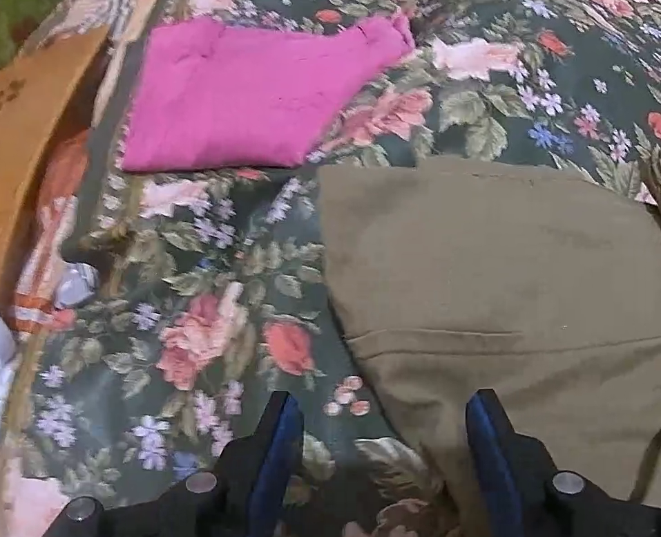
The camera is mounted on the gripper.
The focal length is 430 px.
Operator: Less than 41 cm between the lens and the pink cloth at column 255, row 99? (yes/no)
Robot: Yes
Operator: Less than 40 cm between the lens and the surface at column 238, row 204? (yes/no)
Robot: Yes
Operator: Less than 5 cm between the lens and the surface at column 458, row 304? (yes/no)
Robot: No
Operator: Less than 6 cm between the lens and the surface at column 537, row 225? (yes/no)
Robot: No
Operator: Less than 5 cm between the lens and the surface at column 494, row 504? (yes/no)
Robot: No
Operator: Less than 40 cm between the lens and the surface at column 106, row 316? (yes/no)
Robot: Yes
